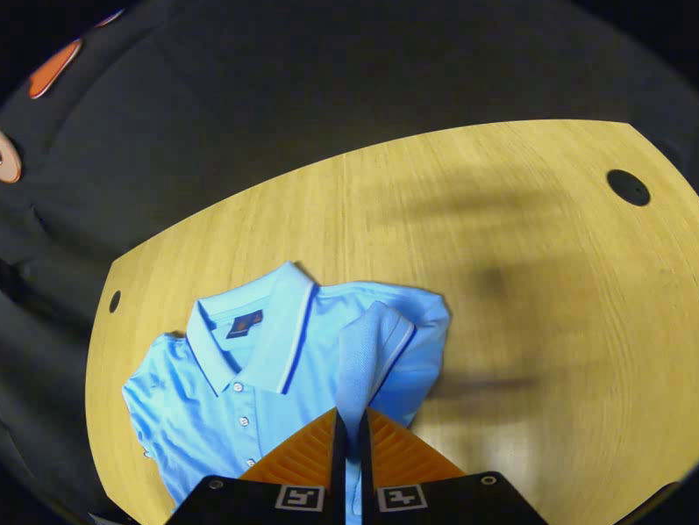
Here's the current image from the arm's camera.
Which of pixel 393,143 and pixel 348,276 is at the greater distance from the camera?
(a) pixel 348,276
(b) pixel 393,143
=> (b)
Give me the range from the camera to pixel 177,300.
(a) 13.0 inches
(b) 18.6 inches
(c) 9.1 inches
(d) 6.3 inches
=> (a)
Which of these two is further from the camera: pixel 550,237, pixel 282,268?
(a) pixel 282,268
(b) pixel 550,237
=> (a)
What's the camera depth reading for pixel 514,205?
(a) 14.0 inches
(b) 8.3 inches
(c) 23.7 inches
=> (b)
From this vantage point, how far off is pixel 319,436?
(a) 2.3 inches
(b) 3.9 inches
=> (b)
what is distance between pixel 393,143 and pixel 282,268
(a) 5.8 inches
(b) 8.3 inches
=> (b)
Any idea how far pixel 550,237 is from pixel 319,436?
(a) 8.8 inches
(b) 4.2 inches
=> (a)
